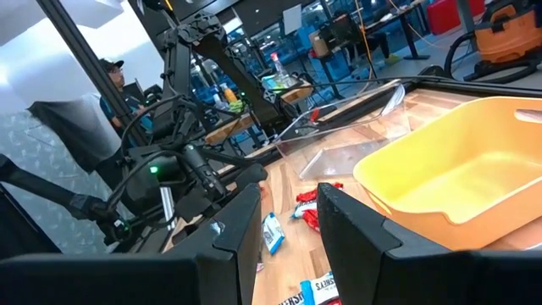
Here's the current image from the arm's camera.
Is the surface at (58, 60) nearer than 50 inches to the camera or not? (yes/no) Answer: No
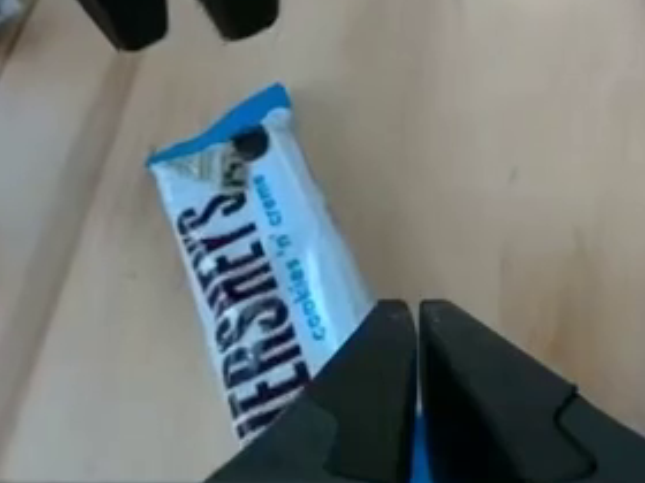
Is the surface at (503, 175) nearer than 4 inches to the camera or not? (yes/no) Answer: No
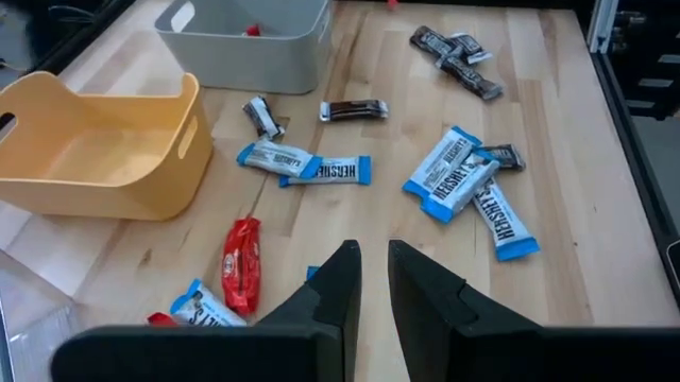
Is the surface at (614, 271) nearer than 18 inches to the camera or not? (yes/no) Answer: Yes
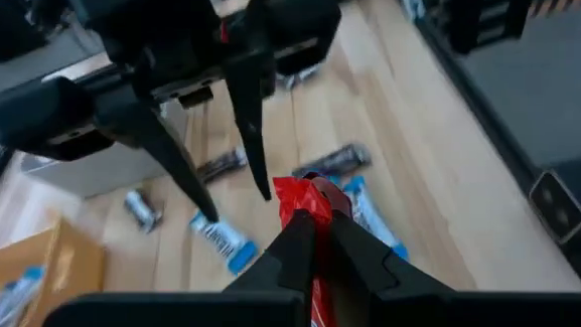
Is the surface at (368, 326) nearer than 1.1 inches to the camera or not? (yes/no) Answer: No
